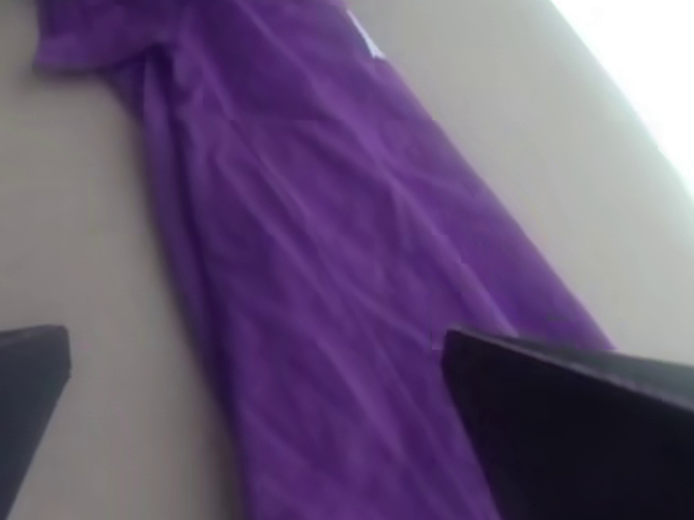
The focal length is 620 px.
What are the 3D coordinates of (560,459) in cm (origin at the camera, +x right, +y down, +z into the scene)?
(2.8, 2.6, 7.3)

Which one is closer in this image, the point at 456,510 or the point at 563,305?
the point at 456,510

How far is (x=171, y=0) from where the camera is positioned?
0.382 metres

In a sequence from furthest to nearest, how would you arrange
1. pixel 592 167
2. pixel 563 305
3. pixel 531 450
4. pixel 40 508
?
pixel 592 167 > pixel 563 305 > pixel 40 508 > pixel 531 450

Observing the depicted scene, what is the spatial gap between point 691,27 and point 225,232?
423 mm

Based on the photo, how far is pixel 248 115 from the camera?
0.358 m

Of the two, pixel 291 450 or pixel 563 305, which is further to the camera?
pixel 563 305

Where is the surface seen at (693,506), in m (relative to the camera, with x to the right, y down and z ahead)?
(0.035, 0.025, 0.051)

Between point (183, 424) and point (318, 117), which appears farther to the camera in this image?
point (318, 117)

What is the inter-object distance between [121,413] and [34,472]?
56 millimetres

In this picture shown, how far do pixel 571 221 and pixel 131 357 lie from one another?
26.2 cm

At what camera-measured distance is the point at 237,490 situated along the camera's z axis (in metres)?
0.278

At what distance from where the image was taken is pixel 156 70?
1.237ft

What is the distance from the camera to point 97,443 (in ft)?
0.926

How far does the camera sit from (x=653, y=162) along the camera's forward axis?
1.245ft

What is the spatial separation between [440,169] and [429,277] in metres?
0.067

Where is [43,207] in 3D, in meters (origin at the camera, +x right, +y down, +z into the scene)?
(-0.186, -0.030, 0.347)

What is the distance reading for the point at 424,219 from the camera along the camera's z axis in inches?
12.87

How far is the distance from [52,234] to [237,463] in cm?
17.7

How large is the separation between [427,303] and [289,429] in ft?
0.307

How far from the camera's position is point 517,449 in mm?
85

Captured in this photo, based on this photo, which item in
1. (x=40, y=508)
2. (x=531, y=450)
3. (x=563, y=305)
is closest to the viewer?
(x=531, y=450)

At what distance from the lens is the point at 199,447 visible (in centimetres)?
28.6
